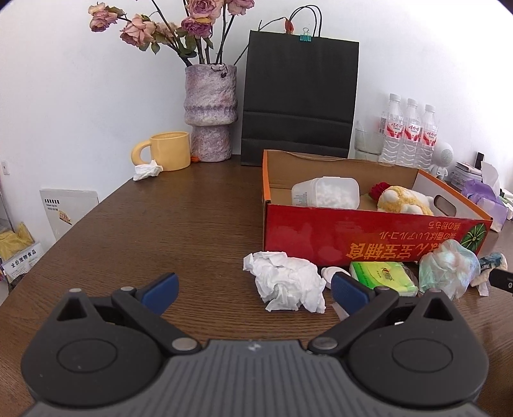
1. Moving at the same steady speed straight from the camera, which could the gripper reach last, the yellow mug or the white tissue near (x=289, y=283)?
The yellow mug
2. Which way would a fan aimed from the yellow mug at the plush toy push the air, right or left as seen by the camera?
Right
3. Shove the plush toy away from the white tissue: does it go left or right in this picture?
Right
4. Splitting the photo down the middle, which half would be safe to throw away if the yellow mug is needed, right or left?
Right
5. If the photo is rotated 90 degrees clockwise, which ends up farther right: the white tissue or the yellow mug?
The yellow mug
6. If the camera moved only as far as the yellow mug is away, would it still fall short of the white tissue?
No
